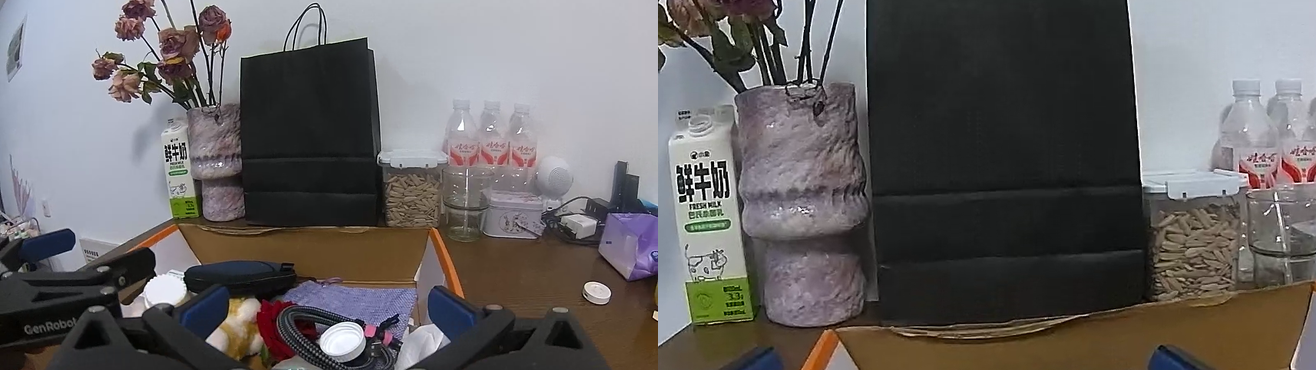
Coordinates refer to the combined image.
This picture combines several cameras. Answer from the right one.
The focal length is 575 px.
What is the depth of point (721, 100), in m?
0.66
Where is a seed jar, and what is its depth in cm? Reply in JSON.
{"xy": [1195, 232], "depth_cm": 54.1}
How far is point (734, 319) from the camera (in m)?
0.59
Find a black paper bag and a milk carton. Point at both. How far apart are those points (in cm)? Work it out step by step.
Black paper bag: at (1006, 147), depth ~ 54.0 cm
Milk carton: at (711, 216), depth ~ 57.2 cm
Gap across the image ~ 31.8 cm
Depth gap = 57.2 - 54.0 = 3.2 cm
Straight-line distance = sqrt(gap across the image**2 + depth gap**2) = sqrt(31.8**2 + 3.2**2) = 32.0 cm
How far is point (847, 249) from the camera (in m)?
0.58
